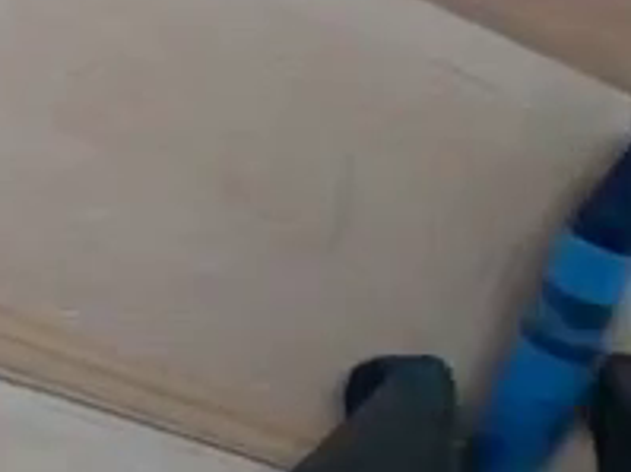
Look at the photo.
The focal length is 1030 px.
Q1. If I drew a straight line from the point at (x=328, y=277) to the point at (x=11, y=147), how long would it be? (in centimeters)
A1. My estimate is 3.0 cm.

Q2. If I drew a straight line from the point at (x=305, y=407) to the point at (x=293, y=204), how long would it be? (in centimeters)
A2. My estimate is 2.1 cm.

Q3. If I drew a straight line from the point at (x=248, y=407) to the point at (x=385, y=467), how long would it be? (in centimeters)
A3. My estimate is 2.9 cm.

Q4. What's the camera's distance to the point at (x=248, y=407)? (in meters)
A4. Somewhere near 0.103 m.

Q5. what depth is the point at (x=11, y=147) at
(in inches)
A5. 3.6 in.

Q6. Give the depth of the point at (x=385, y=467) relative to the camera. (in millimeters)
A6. Around 76 mm.

